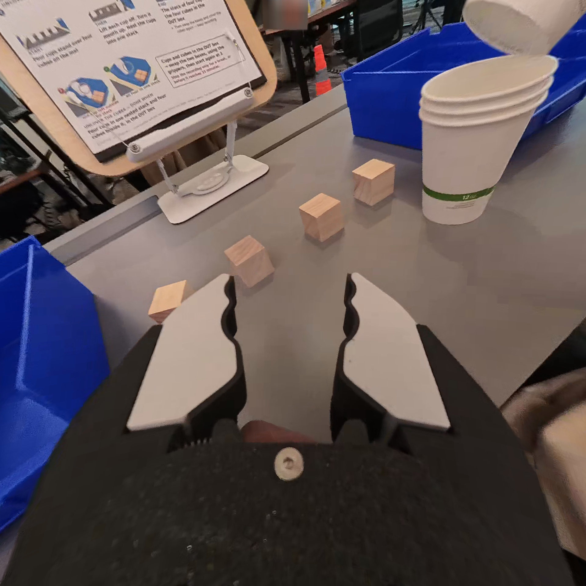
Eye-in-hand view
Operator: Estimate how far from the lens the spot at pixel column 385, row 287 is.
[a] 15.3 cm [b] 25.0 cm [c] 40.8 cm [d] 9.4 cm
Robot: [b]
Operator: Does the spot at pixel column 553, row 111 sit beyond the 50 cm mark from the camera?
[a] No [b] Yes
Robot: [a]
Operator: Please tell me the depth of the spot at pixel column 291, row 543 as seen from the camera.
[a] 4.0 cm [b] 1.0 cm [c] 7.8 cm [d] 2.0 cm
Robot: [a]
